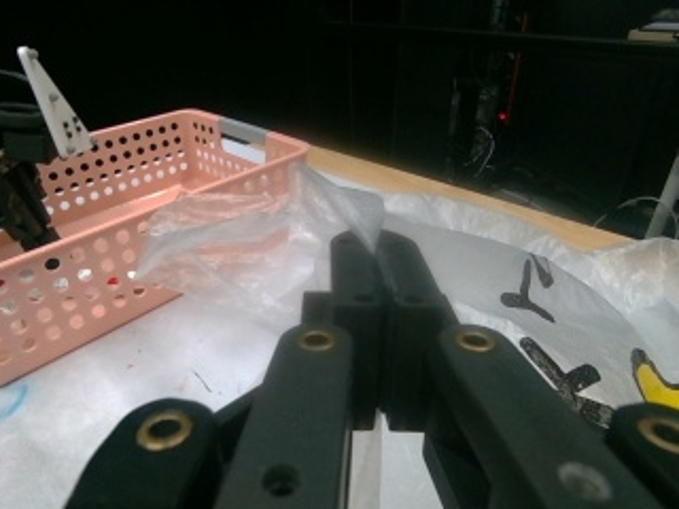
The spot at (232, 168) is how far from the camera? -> 48.6 cm
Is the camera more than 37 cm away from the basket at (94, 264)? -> no
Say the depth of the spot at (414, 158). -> 176.2 cm
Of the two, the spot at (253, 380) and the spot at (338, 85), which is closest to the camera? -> the spot at (253, 380)
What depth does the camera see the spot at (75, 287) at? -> 29.1 cm
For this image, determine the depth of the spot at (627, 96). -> 153.0 cm
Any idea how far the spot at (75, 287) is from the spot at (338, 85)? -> 135.9 cm
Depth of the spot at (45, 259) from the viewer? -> 27.0 cm
